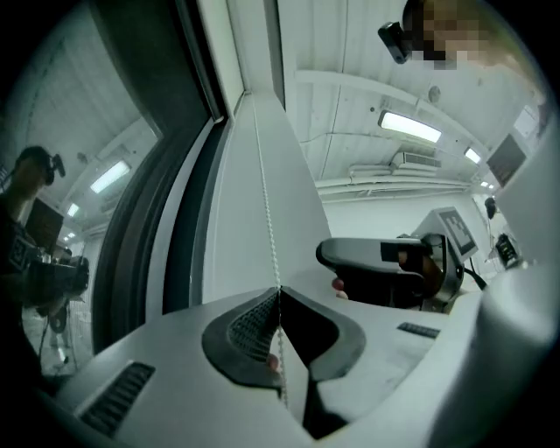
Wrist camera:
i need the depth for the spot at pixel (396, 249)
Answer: ~0.3 ft
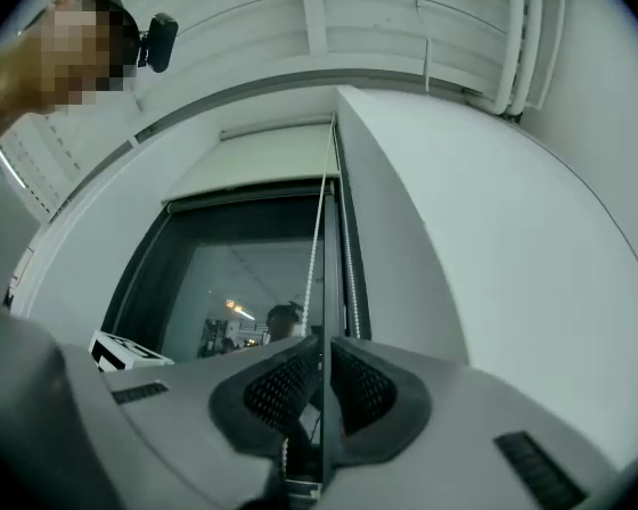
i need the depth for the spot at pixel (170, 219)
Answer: ~1.8 ft
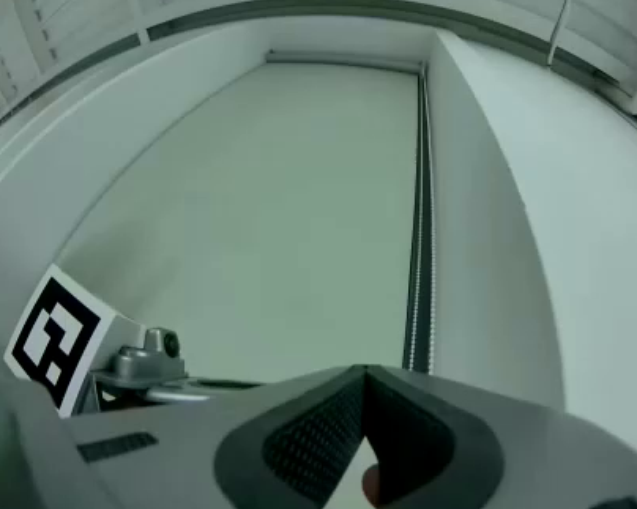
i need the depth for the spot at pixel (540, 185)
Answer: ~0.4 ft
